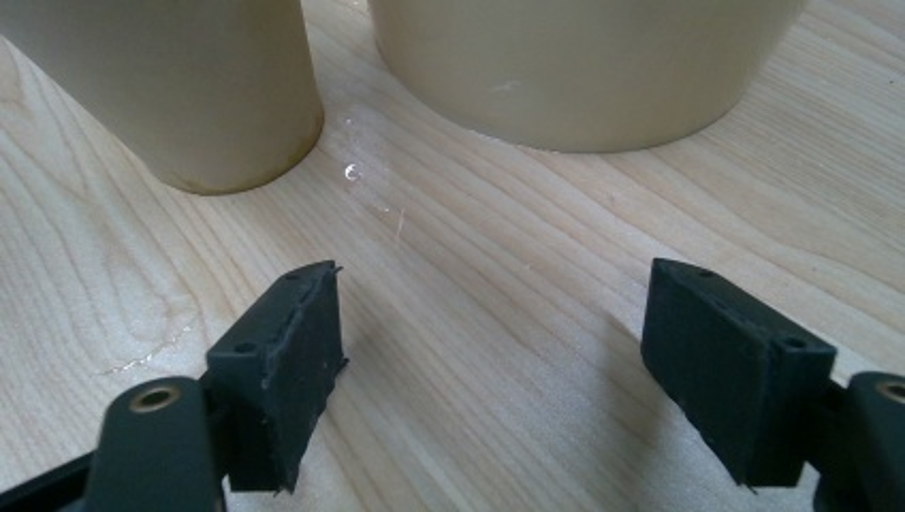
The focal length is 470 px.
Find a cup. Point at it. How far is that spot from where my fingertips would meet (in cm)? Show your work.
Where the fingertips would meet: at (488, 282), depth ≈ 11.2 cm
Cup: at (566, 75), depth ≈ 11.4 cm
Ahead = object depth - fingertip depth = 11.4 - 11.2 = 0.2 cm
Right of the fingertips ≈ 1.9 cm
Down from the fingertips ≈ -5.1 cm
Total distance = √(ahead² + right² + down²) = √(0.2² + 1.9² + (-5.1)²) = 5.4 cm
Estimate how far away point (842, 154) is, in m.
0.14
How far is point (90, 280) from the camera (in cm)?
11.4
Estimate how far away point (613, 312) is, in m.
0.11
